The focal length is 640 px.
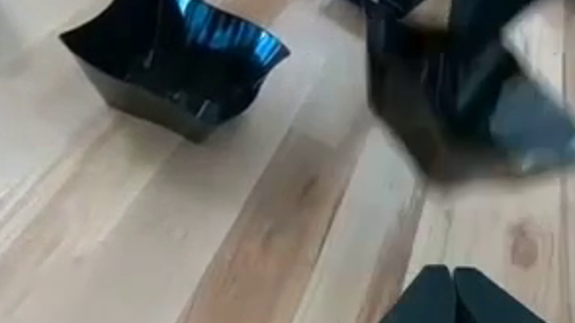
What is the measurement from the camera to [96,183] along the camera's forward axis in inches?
11.99

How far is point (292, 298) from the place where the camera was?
28.9cm

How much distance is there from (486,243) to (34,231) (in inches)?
8.86

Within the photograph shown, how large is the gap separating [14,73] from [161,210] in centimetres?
10.5

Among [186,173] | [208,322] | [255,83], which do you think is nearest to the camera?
[208,322]

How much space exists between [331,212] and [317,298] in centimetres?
5.4

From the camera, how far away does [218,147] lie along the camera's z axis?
1.119 ft

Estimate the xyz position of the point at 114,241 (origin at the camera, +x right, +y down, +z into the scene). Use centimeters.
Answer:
(-7.2, 3.5, 28.5)

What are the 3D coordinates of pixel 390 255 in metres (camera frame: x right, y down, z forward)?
(0.053, 0.048, 0.321)

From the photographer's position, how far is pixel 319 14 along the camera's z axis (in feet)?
1.503

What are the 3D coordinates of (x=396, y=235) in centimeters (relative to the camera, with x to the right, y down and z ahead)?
(5.8, 4.0, 33.1)

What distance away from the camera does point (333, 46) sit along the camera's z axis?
0.436m

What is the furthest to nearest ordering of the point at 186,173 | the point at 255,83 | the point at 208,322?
the point at 255,83
the point at 186,173
the point at 208,322

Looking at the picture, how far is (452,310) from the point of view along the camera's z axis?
83mm

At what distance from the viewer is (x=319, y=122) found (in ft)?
1.241

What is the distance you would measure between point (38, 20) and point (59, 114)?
7.2 centimetres

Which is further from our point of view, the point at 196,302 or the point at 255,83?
the point at 255,83

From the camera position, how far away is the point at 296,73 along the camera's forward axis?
0.403m

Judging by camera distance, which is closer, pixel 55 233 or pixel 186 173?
pixel 55 233

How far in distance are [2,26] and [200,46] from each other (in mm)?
98

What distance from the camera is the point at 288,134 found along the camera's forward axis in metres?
0.364

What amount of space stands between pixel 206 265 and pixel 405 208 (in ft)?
0.389
